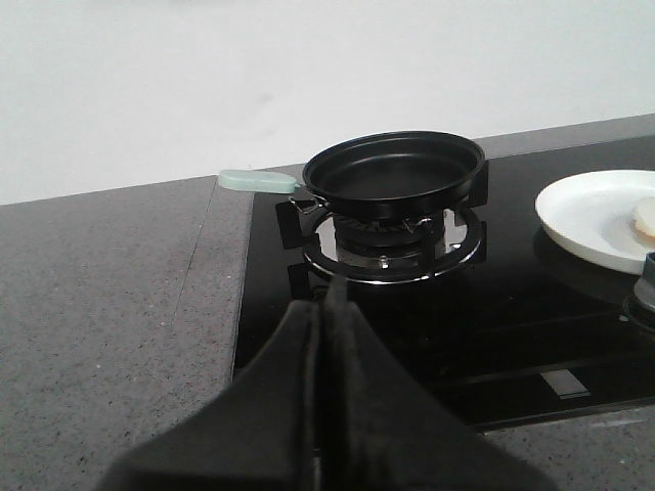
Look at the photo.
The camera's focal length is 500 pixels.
Query: If I'm looking through this camera, how far away is the surface at (548, 144)? Use a full sentence.
Result: The estimated depth of the surface at (548, 144) from the camera is 711 millimetres.
Query: How far would I have to move to get from the surface at (548, 144) to the surface at (628, 90) in a straight line? Use a full sentence.
Result: The vector from the surface at (548, 144) to the surface at (628, 90) has a length of 177 millimetres.
Query: Less than 300 millimetres between the lens and the surface at (485, 39)?
Result: No.
Query: Is the distance from the camera to the surface at (538, 279) smaller than the distance from the camera to the surface at (174, 423)?
Result: No.
Query: Could you estimate how far the surface at (74, 108) is from the camera? Use a full sentence.
Result: Relative to the camera, the surface at (74, 108) sits at a depth of 693 millimetres.
Query: What's the camera's distance to the surface at (275, 218)? Use a full sentence.
Result: The distance from the camera to the surface at (275, 218) comes out to 593 millimetres.
